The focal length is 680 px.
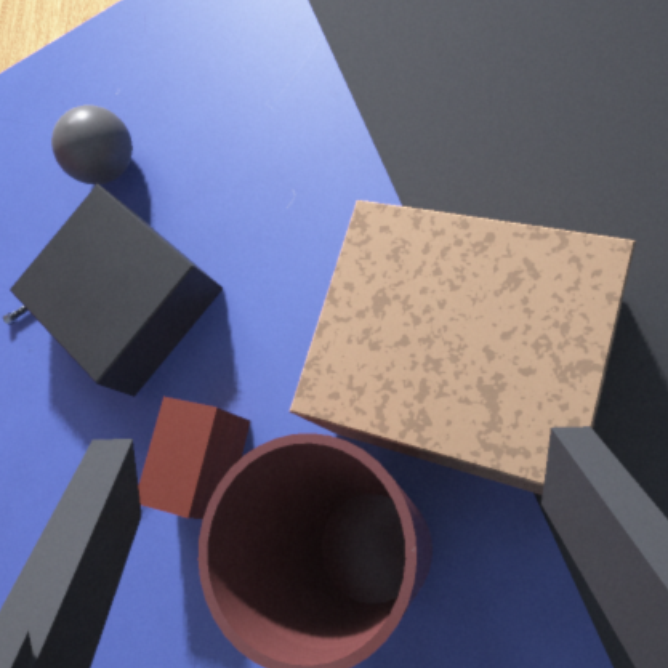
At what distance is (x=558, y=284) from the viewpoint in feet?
0.73

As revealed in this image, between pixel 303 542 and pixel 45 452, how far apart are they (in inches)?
5.83

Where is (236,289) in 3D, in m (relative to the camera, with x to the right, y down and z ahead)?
(-0.046, -0.021, 0.322)

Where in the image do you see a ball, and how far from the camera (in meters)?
[92, 144], 0.331 meters

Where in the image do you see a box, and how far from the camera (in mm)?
[463, 338], 227 mm

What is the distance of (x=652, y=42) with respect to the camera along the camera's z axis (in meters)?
0.29

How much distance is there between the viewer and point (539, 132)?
298 millimetres

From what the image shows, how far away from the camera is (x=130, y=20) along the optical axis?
1.295 ft

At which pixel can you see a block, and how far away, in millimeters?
(189, 457), 268 millimeters

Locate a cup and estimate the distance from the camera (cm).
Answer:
(311, 555), 26.3 cm

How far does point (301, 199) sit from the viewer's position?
32.4cm

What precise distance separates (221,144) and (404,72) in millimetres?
98

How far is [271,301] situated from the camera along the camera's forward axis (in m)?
0.31

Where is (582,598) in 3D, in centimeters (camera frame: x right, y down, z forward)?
(8.7, 9.3, 24.4)

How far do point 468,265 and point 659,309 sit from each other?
0.08m

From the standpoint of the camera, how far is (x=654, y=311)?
26.3cm

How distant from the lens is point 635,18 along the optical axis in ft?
0.98
